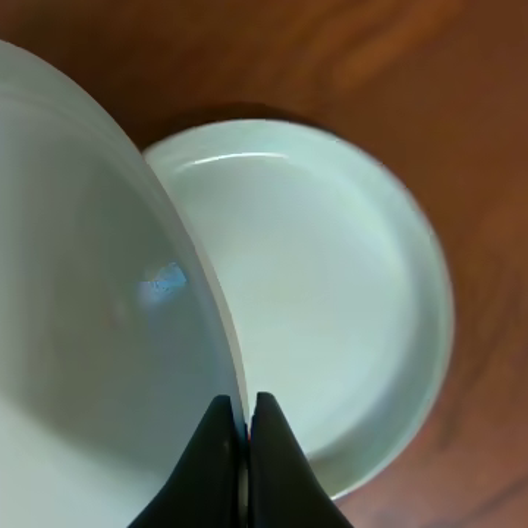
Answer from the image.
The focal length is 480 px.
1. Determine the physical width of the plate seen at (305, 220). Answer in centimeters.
approx. 10.9 cm
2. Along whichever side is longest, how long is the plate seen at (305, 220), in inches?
approx. 6.8 in
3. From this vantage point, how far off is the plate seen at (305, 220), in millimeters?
approx. 251 mm
